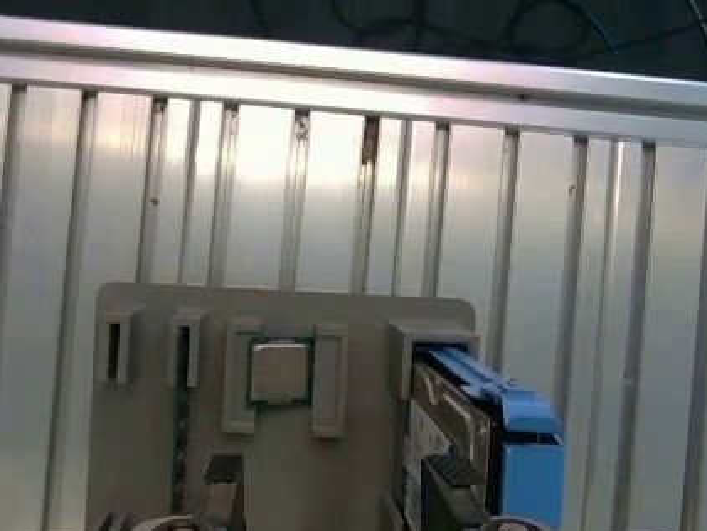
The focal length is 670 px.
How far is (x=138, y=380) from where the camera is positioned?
1.171 ft

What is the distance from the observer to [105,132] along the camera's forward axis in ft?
1.179

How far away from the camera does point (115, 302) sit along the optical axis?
13.92 inches

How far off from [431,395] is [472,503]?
16.3 cm

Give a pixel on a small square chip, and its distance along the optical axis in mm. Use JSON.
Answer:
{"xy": [278, 373], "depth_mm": 356}

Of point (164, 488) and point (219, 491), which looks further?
point (164, 488)

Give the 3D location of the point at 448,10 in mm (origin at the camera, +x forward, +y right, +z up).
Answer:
(1219, 174, 468)

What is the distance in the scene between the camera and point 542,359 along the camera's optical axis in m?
0.391

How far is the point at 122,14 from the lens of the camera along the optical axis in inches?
45.25

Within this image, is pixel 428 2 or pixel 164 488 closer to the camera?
pixel 164 488

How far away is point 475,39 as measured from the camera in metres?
1.227

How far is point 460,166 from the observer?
0.382 m

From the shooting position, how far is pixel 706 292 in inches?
15.87

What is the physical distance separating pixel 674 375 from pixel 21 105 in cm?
40.2

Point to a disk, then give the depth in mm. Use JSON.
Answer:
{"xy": [467, 425], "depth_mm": 250}

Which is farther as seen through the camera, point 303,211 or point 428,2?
point 428,2

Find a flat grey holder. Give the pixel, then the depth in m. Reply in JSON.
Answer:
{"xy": [142, 484], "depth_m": 0.359}

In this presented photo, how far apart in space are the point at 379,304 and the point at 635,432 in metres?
0.165

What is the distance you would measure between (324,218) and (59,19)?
3.325 ft

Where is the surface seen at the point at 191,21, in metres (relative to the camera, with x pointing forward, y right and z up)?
(1.163, -0.294, 0.443)
